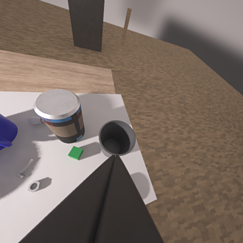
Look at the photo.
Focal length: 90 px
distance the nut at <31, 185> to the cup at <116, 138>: 0.194 m
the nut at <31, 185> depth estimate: 0.170 m
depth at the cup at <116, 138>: 0.256 m
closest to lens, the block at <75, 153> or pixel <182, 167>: the block at <75, 153>
